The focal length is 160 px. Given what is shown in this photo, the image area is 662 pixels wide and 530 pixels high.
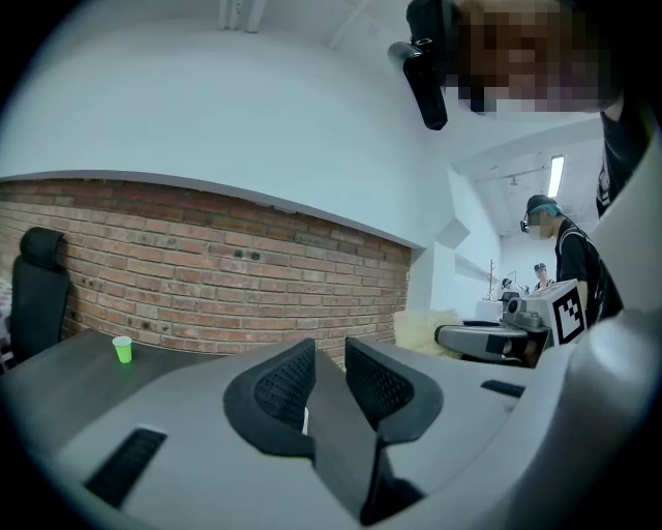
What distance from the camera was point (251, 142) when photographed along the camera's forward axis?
530 mm

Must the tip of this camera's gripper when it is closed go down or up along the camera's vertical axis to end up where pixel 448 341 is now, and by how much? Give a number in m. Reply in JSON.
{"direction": "down", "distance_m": 0.030}

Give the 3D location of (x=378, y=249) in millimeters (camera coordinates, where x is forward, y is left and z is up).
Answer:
(1035, -307, 93)

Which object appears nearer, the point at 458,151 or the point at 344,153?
the point at 344,153

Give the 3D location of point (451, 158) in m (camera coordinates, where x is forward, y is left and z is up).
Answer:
(0.984, -0.999, 0.883)

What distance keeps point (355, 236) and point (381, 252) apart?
24.0 cm

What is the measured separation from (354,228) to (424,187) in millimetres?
852

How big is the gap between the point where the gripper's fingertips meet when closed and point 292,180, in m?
0.675

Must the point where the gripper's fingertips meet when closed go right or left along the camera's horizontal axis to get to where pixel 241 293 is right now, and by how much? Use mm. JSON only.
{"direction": "left", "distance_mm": 410}

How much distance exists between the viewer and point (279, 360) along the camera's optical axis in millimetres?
79

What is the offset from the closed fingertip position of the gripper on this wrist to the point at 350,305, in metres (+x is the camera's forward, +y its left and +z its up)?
(0.797, -0.095, -0.197)

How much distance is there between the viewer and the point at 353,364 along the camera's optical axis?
91 millimetres

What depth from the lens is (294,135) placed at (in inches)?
24.45

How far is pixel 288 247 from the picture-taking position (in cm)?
74.0

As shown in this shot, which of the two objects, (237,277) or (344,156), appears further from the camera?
(344,156)

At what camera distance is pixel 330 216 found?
0.744m

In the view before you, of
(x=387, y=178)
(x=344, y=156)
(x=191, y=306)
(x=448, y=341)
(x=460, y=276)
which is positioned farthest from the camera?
(x=460, y=276)

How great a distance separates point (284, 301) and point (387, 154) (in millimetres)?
1146

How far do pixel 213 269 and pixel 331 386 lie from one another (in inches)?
26.44

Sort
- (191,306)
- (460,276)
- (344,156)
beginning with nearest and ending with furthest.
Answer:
(191,306) → (344,156) → (460,276)

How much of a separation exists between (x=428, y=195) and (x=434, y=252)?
485 mm

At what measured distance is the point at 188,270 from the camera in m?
0.524

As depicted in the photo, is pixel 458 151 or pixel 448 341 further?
pixel 458 151

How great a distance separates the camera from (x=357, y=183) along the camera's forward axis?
78.5 cm

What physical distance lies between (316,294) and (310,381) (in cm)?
71.1

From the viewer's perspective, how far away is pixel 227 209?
603mm

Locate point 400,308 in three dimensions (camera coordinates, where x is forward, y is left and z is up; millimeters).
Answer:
(1155, -538, -358)
